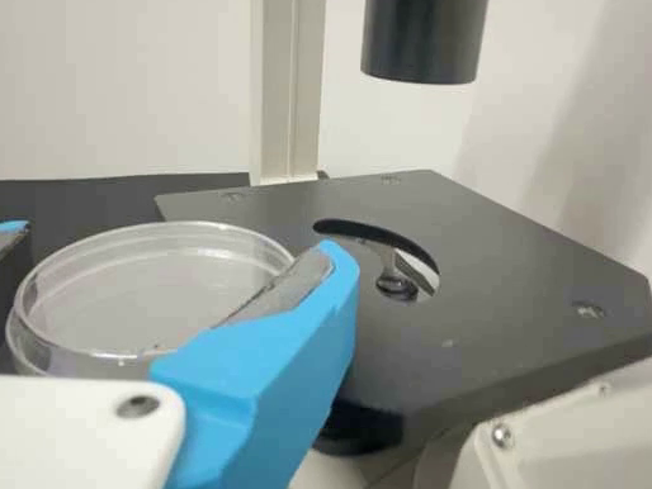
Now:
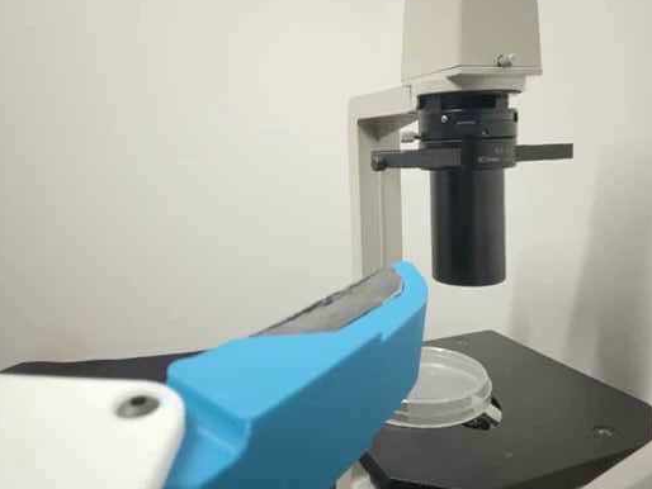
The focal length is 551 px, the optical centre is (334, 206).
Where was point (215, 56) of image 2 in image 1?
out of view
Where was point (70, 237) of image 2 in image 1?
out of view
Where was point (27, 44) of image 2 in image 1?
out of view
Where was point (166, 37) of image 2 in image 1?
out of view
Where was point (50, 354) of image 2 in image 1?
out of view
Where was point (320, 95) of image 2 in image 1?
out of view
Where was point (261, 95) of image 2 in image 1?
out of view
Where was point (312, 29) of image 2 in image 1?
out of view
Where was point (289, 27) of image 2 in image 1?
out of view
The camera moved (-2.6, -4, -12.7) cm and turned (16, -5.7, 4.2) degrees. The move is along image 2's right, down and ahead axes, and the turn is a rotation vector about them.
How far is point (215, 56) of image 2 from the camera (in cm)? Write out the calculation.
Match in image 1: out of view, so can't triangulate
Estimated depth ~ 96.9 cm
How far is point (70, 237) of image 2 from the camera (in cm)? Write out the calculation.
Match in image 1: out of view, so can't triangulate
Estimated depth ~ 100.2 cm
